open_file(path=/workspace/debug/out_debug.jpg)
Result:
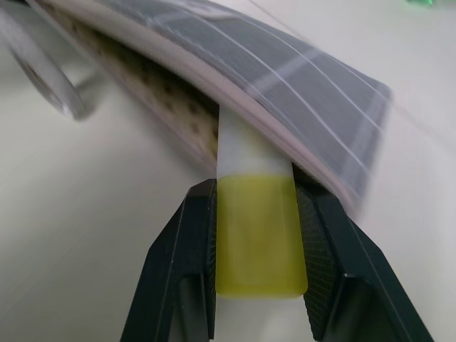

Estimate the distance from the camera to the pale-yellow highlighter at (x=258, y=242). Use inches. 3.1 inches
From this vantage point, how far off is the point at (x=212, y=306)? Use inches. 2.7 inches
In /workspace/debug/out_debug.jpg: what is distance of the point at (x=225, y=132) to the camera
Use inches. 3.8 inches
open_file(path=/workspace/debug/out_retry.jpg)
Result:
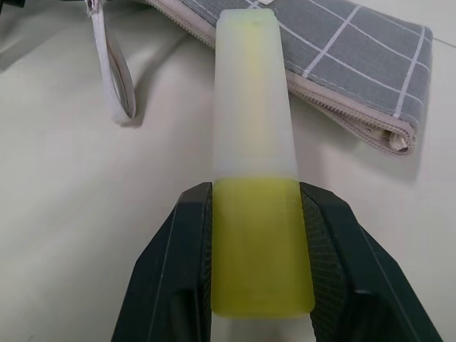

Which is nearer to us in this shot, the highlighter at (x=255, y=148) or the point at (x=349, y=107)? the highlighter at (x=255, y=148)
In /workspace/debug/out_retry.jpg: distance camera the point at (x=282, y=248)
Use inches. 3.1 inches
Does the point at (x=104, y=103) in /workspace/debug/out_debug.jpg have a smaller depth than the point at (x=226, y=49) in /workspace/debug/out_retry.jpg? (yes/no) no
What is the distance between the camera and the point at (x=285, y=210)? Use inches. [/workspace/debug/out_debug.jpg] 3.2 inches
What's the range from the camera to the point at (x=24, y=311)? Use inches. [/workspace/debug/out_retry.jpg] 4.4 inches
